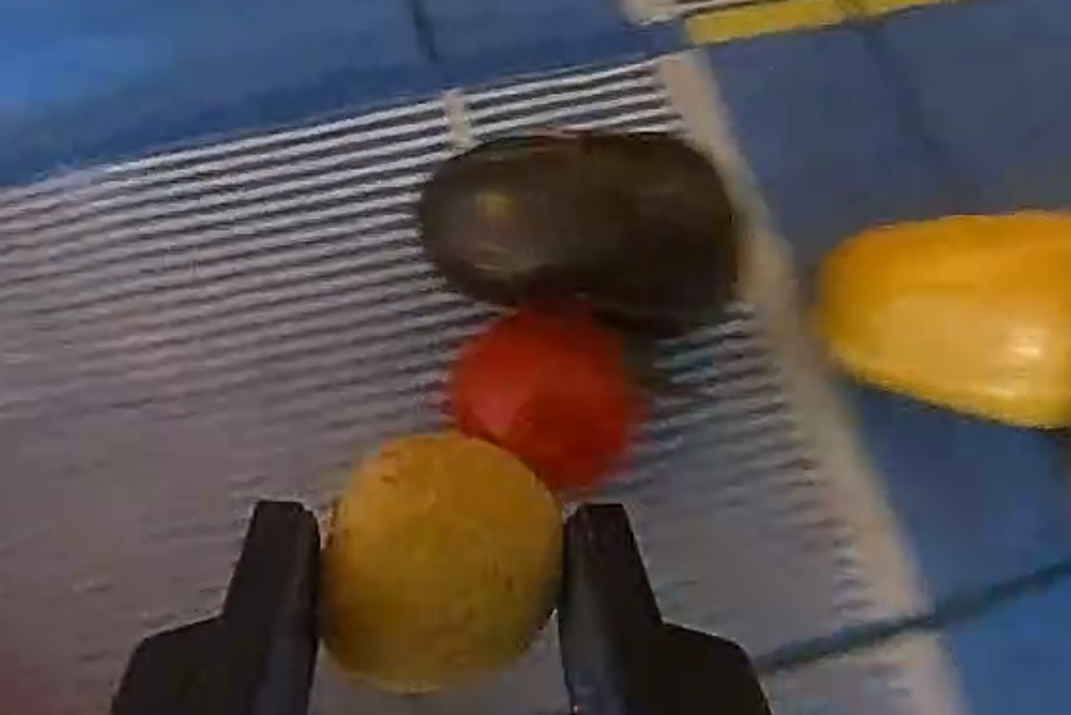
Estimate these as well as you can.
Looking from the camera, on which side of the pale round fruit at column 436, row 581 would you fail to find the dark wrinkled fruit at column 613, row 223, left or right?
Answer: Left
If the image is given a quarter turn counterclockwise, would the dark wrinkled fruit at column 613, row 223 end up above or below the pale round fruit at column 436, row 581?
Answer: Above
